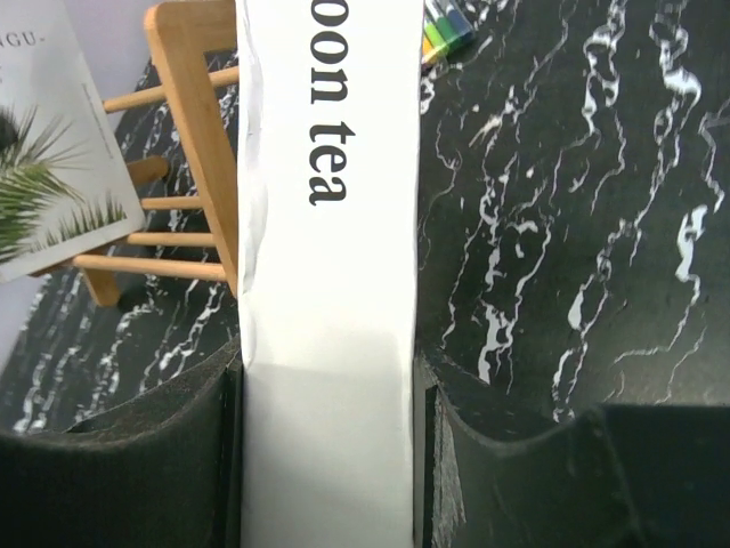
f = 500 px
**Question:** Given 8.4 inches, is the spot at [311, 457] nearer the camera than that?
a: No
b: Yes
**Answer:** b: Yes

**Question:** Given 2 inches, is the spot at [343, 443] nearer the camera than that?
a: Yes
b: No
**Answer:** b: No

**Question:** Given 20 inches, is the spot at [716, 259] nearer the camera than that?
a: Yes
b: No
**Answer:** a: Yes

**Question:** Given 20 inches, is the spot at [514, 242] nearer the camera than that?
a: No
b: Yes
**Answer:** b: Yes

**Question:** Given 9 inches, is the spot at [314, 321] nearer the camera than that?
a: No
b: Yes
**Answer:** b: Yes

